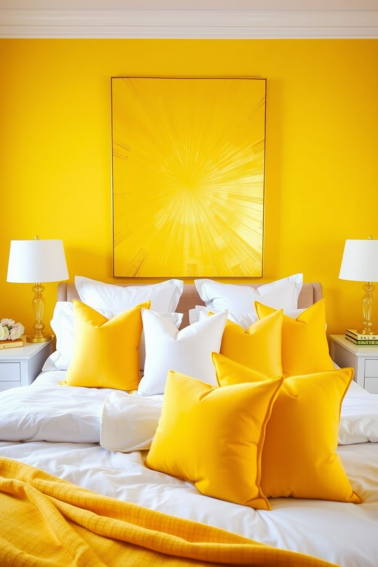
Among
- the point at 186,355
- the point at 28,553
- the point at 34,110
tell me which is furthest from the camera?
the point at 34,110

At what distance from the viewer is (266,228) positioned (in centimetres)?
334

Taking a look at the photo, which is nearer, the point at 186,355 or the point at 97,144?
the point at 186,355

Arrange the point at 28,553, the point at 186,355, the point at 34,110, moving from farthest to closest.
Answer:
the point at 34,110
the point at 186,355
the point at 28,553

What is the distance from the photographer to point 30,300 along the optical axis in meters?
3.38

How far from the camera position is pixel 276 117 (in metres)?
3.29

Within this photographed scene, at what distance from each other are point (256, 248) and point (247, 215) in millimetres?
250

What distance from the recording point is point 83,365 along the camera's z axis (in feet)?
7.77

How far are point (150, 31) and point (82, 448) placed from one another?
9.31 ft

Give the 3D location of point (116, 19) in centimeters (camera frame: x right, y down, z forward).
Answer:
(-51, -186, 315)

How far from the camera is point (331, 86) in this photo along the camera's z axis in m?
3.26

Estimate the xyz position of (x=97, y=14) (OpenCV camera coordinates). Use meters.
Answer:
(-0.64, -1.89, 3.14)

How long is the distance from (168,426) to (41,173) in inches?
95.6

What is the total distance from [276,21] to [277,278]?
1839 millimetres

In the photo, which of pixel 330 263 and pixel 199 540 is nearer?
pixel 199 540

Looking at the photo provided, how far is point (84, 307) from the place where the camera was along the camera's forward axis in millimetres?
2562

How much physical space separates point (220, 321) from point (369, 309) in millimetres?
1393

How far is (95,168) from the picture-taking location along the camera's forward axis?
3295 millimetres

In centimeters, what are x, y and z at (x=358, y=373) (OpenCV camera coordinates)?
(111, 59, 292)

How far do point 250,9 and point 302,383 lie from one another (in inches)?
110

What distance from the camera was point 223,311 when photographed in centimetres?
233

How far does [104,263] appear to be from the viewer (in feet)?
11.0

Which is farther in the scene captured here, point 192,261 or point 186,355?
point 192,261
